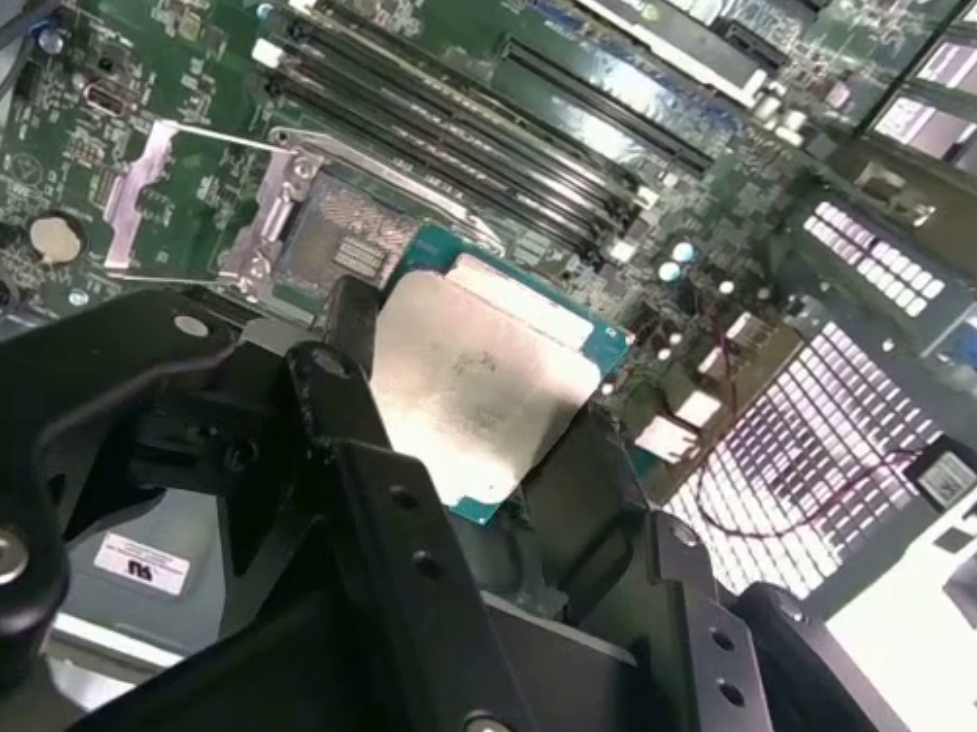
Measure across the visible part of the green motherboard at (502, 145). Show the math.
Actual size ≈ 29.5 cm
Opposite edges: (4, 145), (834, 145)
Apparent size = 834 − 4 = 830 px
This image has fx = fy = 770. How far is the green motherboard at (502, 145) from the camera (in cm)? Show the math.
Distance from the camera = focal length × actual size / apparent size = 770 × 29.5 / 830 = 27.4 cm
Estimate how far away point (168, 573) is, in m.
0.266
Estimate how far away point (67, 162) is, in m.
0.300
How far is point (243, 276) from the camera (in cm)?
31.9
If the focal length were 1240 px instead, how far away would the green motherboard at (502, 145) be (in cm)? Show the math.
Distance from the camera = focal length × actual size / apparent size = 1240 × 29.5 / 830 = 44.1 cm
